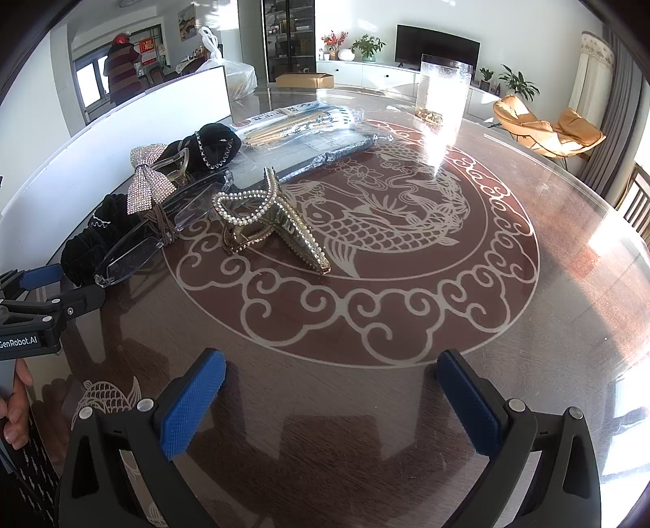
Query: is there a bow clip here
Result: yes
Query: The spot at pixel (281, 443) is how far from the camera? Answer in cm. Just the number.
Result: 9.1
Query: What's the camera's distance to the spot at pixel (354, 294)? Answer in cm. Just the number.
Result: 13.6
